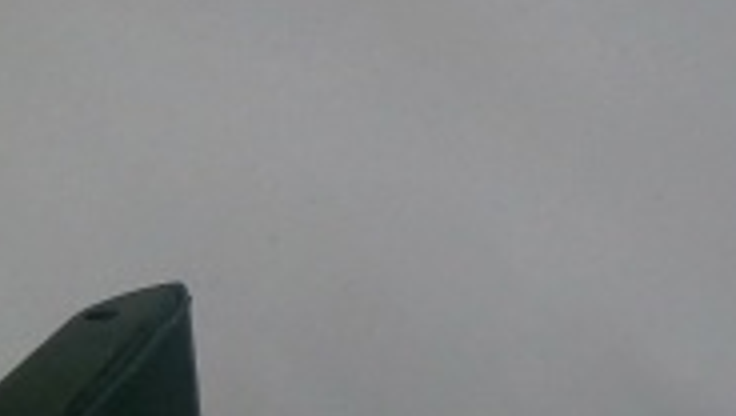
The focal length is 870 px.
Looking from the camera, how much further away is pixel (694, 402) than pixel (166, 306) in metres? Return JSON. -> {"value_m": 0.078}
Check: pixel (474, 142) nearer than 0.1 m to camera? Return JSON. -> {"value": false}
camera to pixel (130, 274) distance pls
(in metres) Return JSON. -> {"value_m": 0.176}
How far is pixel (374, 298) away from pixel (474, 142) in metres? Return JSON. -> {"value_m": 0.051}
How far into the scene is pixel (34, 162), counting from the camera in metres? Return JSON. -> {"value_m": 0.192}
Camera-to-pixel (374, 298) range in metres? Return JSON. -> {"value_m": 0.176}
